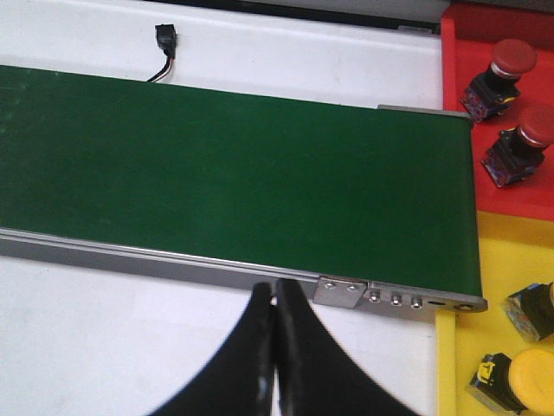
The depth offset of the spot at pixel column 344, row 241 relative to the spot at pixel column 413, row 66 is -16.5 centimeters.
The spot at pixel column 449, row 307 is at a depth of 29.7 centimeters.
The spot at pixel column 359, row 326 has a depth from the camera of 34.5 centimeters.
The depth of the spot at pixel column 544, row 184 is 39.8 centimeters.
